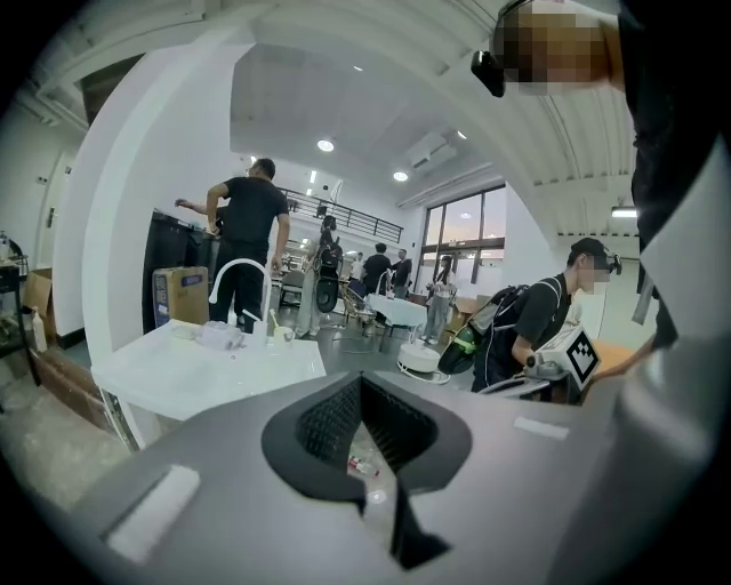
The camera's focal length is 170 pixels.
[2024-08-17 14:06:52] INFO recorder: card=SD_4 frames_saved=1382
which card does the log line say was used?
SD_4
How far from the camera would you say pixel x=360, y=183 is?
approximately 5.51 m
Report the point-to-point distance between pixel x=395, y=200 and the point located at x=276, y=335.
approximately 7.01 m
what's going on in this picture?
it's a fisheye view past a gripper into a bright white workshop-like room, where several people in dark clothes are standing around and working near white tables.
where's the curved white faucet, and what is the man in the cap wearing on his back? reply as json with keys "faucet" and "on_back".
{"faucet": "on the white table", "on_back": "a backpack"}
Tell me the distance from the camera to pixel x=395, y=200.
approximately 6.30 m
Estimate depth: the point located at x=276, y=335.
approximately 0.60 m
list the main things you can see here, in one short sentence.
there are people, a white table with a curved faucet, a cardboard box, backpacks, a black and white square marker, big windows and ceiling lights.
